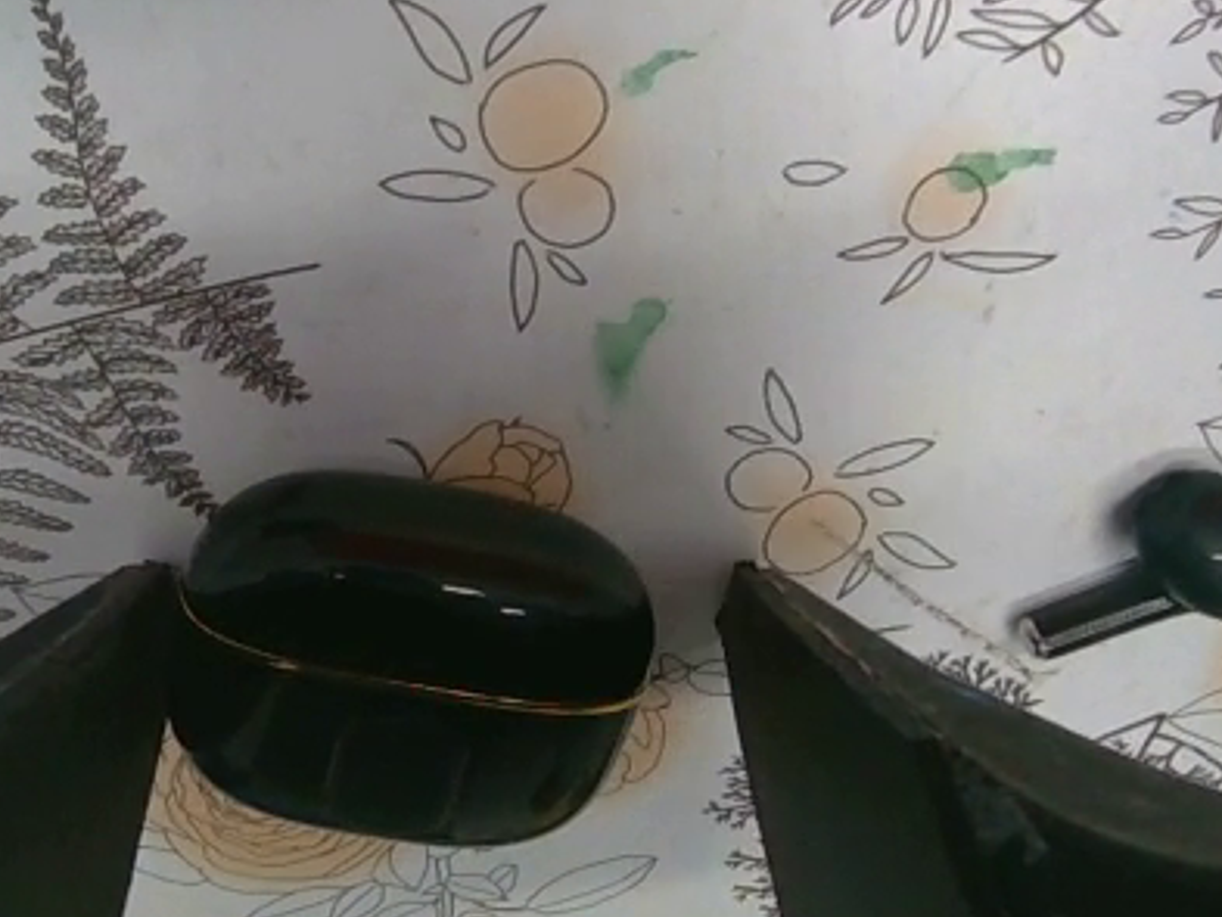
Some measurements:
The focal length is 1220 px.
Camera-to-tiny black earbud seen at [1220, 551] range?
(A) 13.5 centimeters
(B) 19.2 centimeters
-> (A)
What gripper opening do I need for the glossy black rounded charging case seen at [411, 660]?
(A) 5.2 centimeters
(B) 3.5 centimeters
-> (A)
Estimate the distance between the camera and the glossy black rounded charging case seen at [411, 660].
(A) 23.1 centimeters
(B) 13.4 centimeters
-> (B)
